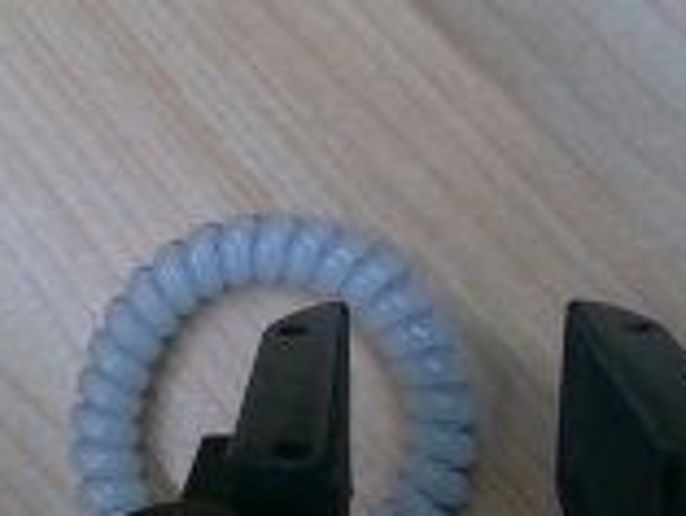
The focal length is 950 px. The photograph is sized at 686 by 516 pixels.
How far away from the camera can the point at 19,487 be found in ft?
0.428

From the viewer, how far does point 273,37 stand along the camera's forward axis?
0.130m

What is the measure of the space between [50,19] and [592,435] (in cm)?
9.4

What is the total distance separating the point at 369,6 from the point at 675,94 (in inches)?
1.62

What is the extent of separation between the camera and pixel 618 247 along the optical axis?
0.120m

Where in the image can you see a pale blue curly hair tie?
(146,312)

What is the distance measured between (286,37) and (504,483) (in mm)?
65

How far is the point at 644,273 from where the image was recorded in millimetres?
120

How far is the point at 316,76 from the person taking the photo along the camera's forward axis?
0.128 meters

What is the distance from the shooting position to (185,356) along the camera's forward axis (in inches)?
5.04

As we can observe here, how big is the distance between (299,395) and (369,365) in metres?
0.038

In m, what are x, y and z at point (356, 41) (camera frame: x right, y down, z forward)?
(0.002, -0.028, 0.128)

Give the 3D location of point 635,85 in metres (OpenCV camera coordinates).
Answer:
(0.037, -0.022, 0.121)

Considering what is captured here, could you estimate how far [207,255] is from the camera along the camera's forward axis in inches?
4.93

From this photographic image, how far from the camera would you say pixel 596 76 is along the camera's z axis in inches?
4.81
